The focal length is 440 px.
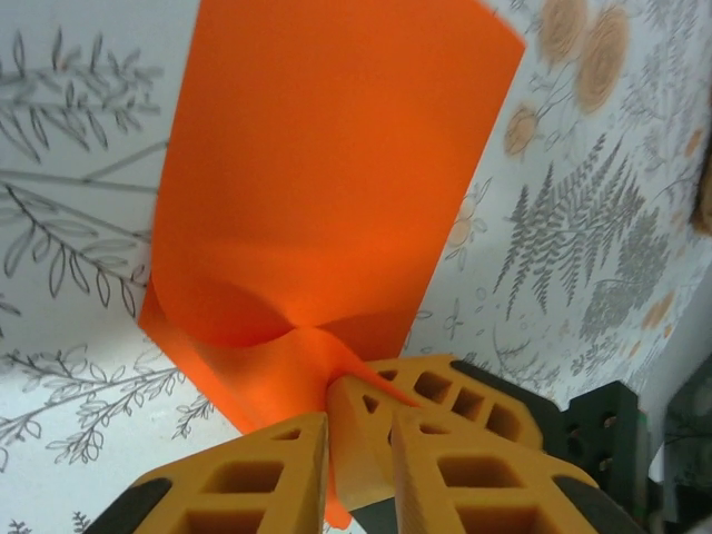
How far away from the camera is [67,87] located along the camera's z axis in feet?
0.241

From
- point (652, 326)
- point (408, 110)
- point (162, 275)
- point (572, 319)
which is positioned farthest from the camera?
point (652, 326)

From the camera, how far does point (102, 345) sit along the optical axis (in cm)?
9.5

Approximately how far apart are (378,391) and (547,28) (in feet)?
0.441

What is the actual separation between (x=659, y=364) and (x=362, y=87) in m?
0.623

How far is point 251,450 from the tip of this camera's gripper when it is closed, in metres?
0.028

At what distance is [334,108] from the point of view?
108mm

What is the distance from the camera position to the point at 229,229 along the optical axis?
0.103 meters

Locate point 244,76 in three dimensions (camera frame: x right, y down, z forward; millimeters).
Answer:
(-22, -40, 91)

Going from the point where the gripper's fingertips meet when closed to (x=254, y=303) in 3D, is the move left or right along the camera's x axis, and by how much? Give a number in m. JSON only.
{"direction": "left", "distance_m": 0.027}

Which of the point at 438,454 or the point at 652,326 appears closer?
the point at 438,454

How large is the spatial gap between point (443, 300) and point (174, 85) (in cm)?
12.4

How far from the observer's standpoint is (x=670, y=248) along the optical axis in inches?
14.44

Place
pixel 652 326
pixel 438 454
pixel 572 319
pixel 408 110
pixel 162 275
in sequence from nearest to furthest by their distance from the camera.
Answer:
1. pixel 438 454
2. pixel 162 275
3. pixel 408 110
4. pixel 572 319
5. pixel 652 326

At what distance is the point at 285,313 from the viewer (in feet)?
0.407

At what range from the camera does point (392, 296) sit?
15.2cm

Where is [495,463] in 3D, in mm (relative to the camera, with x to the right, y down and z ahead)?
(23, 32, 71)

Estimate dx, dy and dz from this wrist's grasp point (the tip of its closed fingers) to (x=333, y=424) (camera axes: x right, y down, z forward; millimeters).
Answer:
(-8, 14, 43)

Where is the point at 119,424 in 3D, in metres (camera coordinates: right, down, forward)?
(-0.056, 0.038, 0.105)

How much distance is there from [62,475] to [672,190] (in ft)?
1.235

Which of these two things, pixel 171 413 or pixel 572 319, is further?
pixel 572 319

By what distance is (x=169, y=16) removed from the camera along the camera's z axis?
0.079m

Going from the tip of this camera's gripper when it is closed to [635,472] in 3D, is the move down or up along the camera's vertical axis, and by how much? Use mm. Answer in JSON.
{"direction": "down", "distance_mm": 26}

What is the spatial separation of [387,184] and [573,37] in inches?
3.89

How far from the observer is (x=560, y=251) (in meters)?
0.227

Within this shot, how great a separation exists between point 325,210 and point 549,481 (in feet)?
0.266

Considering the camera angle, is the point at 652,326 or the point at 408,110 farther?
the point at 652,326
